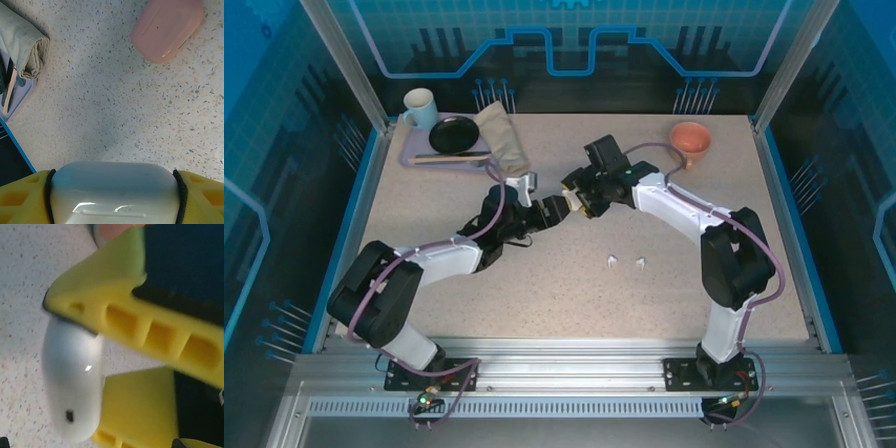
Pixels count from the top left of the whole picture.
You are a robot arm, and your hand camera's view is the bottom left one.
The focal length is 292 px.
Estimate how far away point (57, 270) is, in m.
0.36
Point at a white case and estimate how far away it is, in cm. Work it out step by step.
Position in the image: (71, 384)
Edges: (43, 379), (102, 379)
Span in the image = 102 - 43 = 59 px
Physical span ~ 2.0 cm
Distance = focal length * physical span / span in the image = 292 * 2.0 / 59 = 9.9 cm
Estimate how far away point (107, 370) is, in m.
0.38
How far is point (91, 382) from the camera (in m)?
0.10
